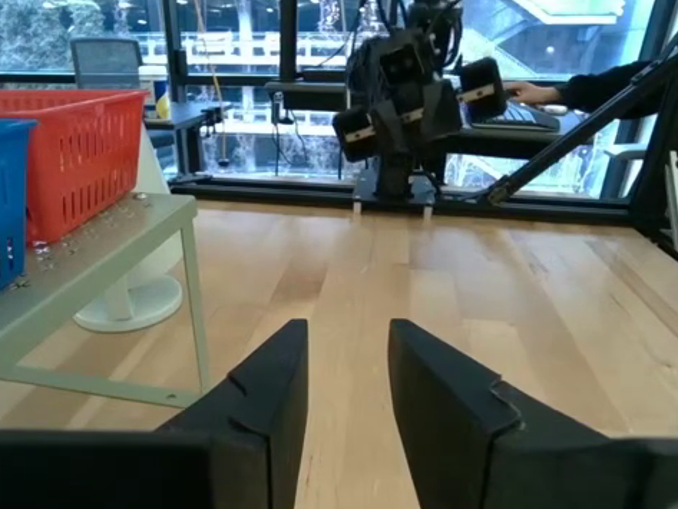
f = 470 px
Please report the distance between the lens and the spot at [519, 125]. Estimated at 1061 mm.
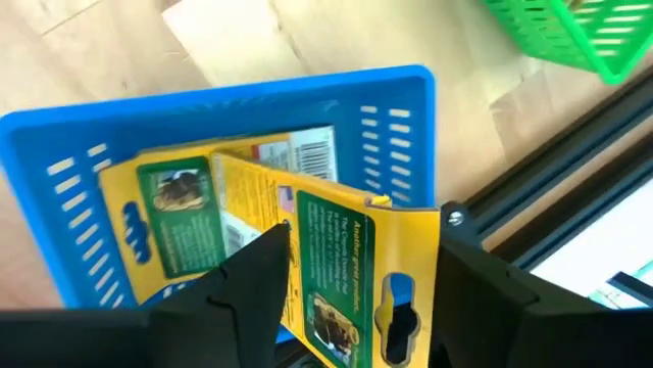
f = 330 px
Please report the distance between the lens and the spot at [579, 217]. Estimated at 243 mm.
